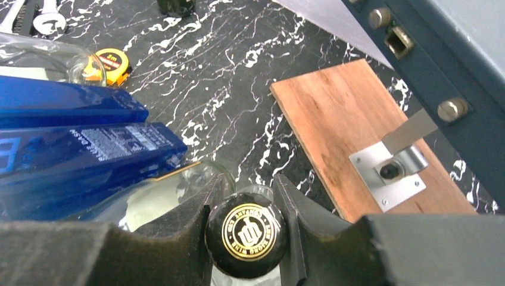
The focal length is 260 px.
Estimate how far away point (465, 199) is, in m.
0.427
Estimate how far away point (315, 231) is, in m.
0.066
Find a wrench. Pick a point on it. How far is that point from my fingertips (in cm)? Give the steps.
Where the fingertips would meet: pixel (249, 178), depth ≈ 14.9 cm
Wrench: pixel (49, 21), depth ≈ 43.7 cm
Forward = object depth - fingertip depth = 43.7 - 14.9 = 28.8 cm
Right of the fingertips ≈ -34.6 cm
Down from the fingertips ≈ -23.2 cm
Total distance = sqrt(forward^2 + right^2 + down^2) = sqrt(28.8^2 + (-34.6)^2 + (-23.2)^2) = 50.6 cm
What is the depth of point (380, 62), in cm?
55.3
